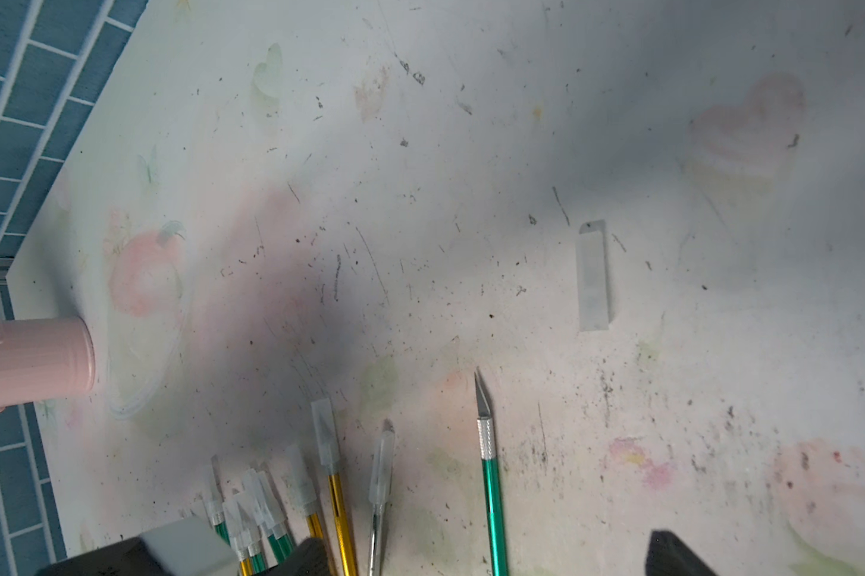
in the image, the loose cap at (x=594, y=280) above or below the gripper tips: Above
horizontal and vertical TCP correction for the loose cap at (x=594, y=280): Right 5.1 centimeters and up 2.3 centimeters
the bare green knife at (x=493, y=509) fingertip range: 12.9 centimeters
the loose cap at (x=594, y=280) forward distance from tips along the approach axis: 10.6 centimeters
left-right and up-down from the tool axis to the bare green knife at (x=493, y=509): Right 0.7 centimeters and down 9.2 centimeters
